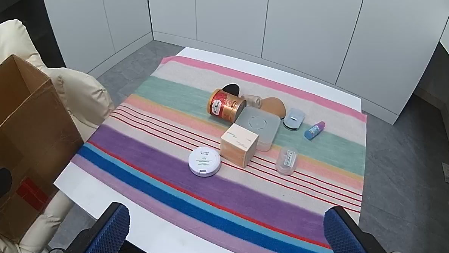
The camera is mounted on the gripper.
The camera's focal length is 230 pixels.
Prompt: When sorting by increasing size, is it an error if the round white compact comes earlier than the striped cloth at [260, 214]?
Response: no

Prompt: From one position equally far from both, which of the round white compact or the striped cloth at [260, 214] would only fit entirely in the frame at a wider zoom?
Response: the striped cloth

